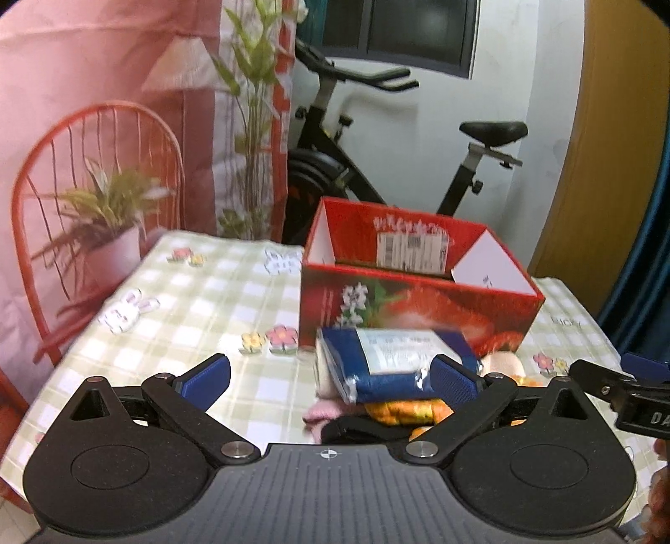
(1) At which pixel can you see a blue packet, and how far away, in inches?
Solution: <390, 360>, 11.2 in
(2) Is the surface at <394, 90> more remote from the camera than the surface at <363, 302>?
Solution: yes
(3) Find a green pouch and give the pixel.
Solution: not in frame
